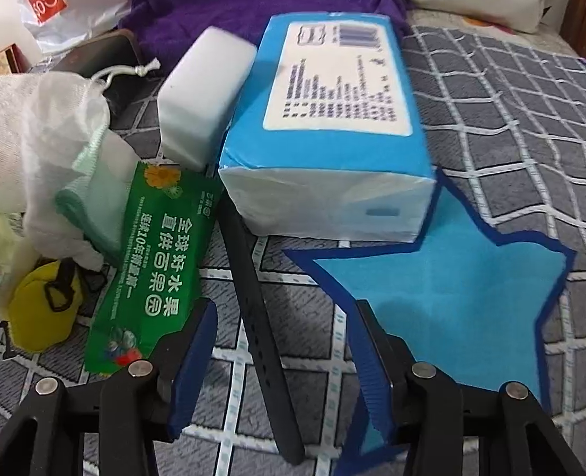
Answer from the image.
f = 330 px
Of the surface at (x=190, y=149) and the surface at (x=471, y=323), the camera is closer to the surface at (x=471, y=323).
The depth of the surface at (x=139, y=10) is 33.0 cm.
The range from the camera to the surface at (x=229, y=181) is 13.3 cm.
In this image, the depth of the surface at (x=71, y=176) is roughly 10.5 cm.
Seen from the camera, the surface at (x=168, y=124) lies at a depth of 14.5 cm.
